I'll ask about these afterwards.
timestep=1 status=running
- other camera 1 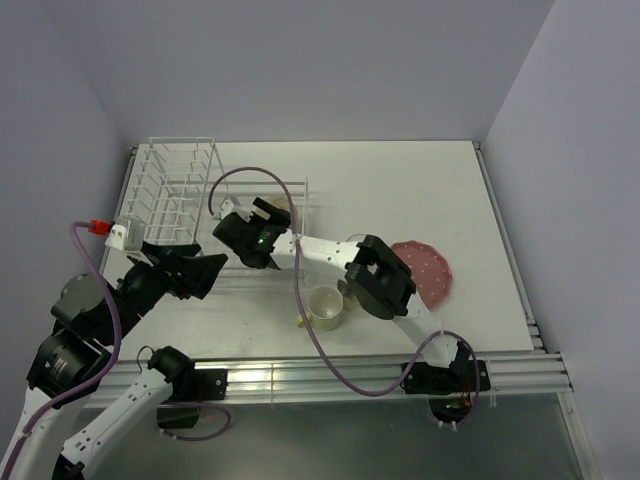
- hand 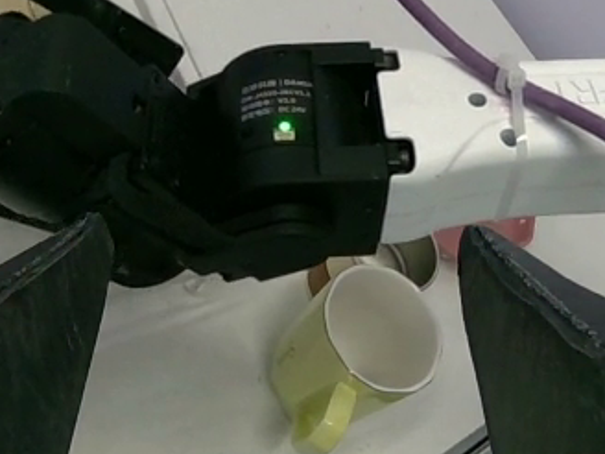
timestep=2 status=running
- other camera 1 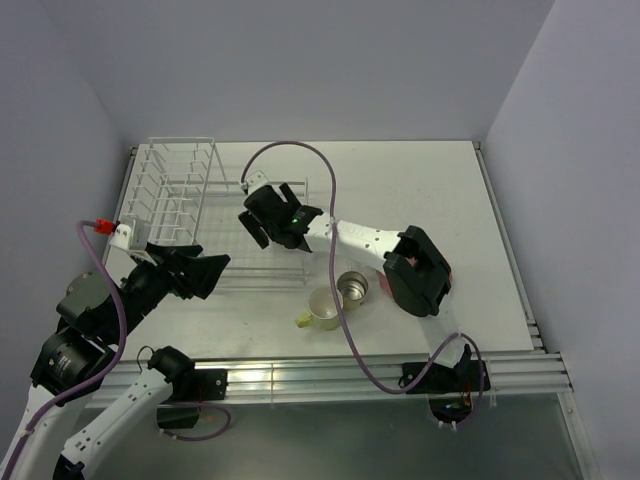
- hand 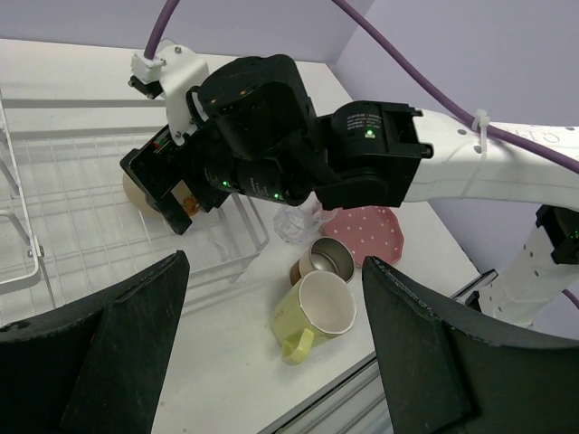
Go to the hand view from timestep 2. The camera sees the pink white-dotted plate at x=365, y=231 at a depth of 69.1 cm.
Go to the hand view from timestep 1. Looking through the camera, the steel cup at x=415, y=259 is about 55.7 cm away.
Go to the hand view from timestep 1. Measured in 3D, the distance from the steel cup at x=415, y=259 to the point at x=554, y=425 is 46.7 cm.
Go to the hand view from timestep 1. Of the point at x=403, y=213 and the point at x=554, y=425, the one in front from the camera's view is the point at x=554, y=425.
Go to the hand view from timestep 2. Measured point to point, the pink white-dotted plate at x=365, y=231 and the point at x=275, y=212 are 18.9 cm apart.
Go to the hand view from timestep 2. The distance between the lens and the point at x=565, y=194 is 28.9 cm.
